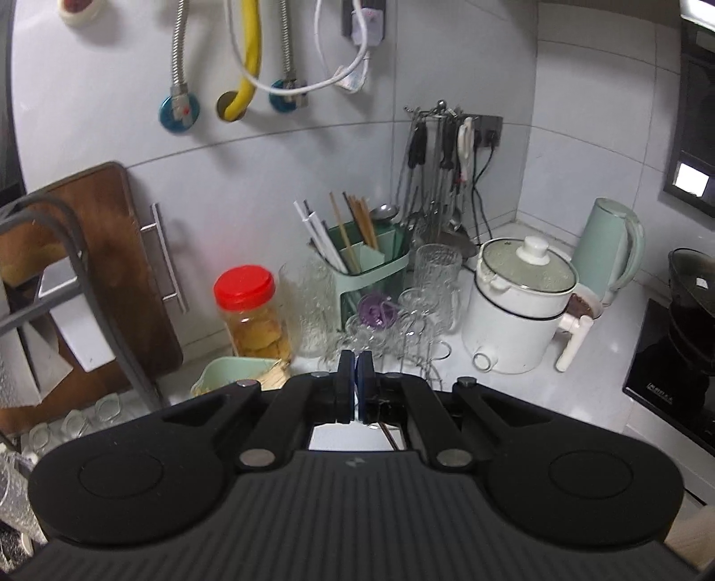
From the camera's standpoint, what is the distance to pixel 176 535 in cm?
3.5

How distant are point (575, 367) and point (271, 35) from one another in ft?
2.465

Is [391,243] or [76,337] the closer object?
[76,337]

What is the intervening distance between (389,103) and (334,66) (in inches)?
5.52

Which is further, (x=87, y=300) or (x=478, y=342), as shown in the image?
(x=478, y=342)

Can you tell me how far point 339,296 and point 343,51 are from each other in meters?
0.405

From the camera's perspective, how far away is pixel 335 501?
48 mm

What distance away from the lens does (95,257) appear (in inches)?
12.63

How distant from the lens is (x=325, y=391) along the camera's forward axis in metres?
0.106

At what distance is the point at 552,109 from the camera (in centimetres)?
82.9

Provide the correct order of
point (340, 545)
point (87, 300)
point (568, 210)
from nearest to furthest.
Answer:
point (340, 545) < point (87, 300) < point (568, 210)

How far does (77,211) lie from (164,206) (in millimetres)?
130

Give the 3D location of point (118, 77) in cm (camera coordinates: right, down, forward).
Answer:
(-29.2, -25.0, 27.3)

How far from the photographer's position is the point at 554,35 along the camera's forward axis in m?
0.694

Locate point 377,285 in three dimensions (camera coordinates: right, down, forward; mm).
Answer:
(34, 6, 563)

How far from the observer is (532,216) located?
3.416 ft

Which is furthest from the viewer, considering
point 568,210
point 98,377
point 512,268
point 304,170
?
point 568,210

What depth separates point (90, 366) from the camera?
0.265 metres

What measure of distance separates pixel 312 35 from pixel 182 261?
0.391 metres

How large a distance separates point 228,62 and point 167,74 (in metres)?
0.086

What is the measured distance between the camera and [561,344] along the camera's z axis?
58.0cm

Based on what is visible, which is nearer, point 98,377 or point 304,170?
point 98,377

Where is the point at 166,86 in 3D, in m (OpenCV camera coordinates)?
(-0.242, -0.248, 0.321)
